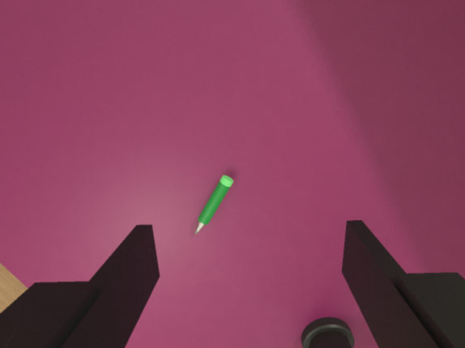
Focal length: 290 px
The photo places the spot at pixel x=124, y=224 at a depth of 43 centimeters.
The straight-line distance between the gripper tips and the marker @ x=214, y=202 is 29 centimeters.
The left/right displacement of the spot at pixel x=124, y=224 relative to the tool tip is 19 centimeters left.
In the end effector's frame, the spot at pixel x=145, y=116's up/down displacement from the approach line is 3 centimeters up.
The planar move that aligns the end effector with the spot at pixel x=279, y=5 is 3 centimeters right and 15 centimeters up.
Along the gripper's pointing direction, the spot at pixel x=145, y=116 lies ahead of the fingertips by 29 centimeters.
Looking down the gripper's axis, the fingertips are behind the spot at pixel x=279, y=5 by 29 centimeters.
